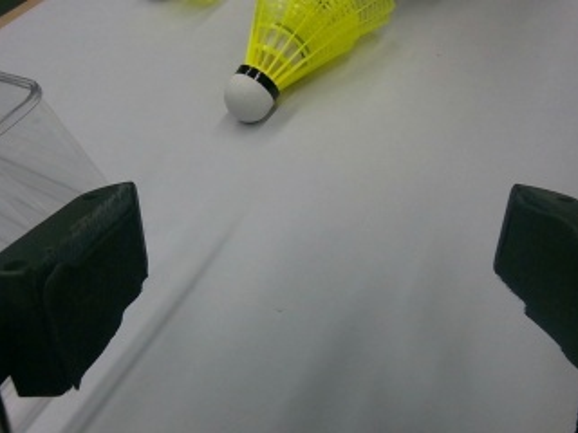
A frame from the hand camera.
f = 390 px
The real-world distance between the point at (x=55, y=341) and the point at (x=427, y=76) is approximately 21.9 cm.
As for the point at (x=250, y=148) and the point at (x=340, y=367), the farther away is the point at (x=250, y=148).
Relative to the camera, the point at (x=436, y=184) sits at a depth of 17.3 cm.
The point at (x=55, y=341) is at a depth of 6.2 cm.
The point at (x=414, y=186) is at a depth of 17.4 cm.
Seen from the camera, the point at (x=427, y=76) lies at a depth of 22.0 cm.
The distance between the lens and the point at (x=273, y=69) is 20.5 cm.
